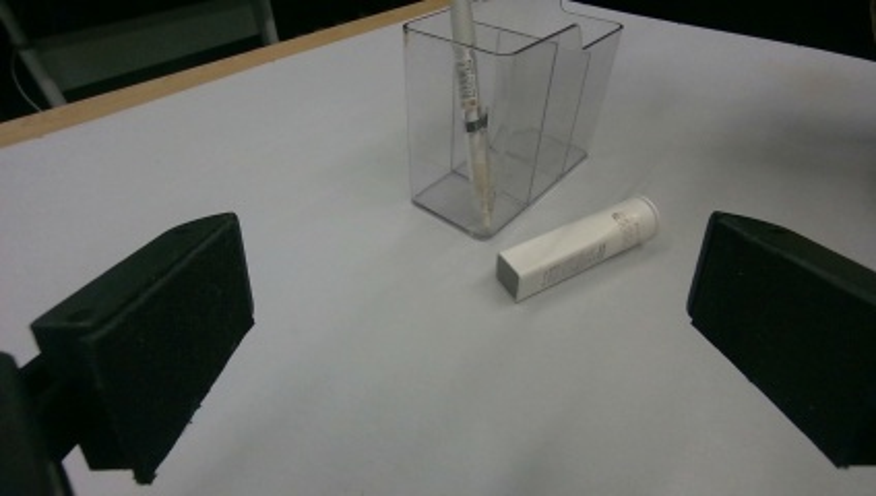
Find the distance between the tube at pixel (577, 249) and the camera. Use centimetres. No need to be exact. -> Roughly 22 cm from the viewpoint.
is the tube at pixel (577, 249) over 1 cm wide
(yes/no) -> yes
